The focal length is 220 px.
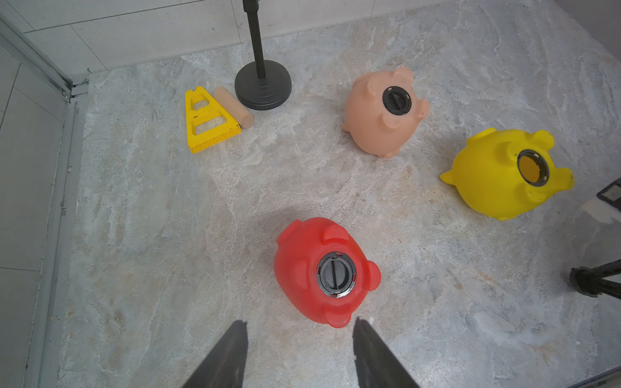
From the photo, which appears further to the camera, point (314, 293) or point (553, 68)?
point (553, 68)

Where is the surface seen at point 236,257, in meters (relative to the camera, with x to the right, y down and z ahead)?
(-0.095, 0.074, 0.322)

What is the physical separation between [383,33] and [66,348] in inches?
29.94

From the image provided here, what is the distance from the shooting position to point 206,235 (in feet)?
1.088

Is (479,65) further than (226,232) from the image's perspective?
Yes

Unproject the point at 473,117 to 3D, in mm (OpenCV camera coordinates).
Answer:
(325, -152, 407)

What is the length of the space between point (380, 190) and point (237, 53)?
0.409m

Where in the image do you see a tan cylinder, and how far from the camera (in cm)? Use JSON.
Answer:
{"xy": [233, 107], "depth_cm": 39.0}

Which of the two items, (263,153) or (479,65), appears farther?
(479,65)

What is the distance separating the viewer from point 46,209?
35.8cm

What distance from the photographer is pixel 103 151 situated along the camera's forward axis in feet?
1.265

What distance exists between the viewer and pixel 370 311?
29.6 centimetres

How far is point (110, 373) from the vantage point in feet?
0.892

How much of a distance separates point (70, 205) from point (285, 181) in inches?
13.96

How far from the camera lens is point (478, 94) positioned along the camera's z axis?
0.426m

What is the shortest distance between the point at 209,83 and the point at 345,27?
1.086ft

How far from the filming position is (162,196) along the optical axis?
0.354 m

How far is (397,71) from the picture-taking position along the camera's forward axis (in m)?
0.308
